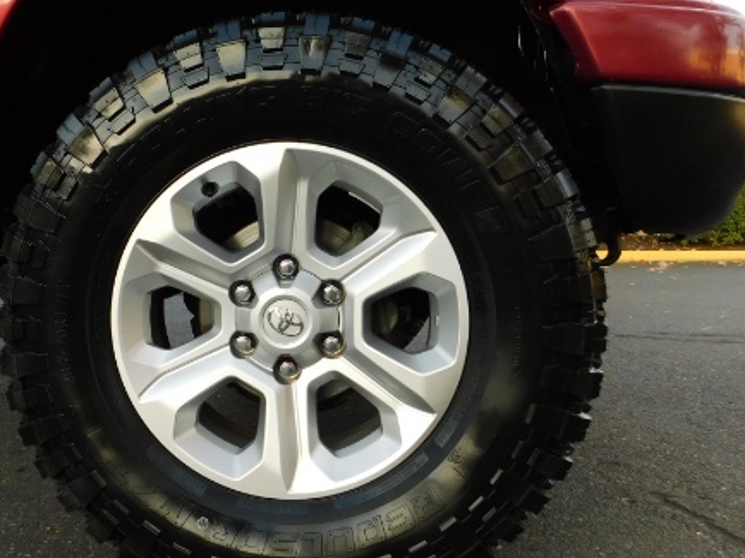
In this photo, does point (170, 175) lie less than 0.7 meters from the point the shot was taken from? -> No
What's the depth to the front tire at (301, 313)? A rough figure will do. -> 1.4 meters
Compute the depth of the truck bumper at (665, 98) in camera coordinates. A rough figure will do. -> 1.3 meters
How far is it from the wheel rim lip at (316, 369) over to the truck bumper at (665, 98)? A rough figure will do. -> 0.6 meters
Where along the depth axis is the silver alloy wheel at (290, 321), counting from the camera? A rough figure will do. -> 1.4 meters
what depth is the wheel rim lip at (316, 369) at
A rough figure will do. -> 1.4 meters
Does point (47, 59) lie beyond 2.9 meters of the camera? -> No
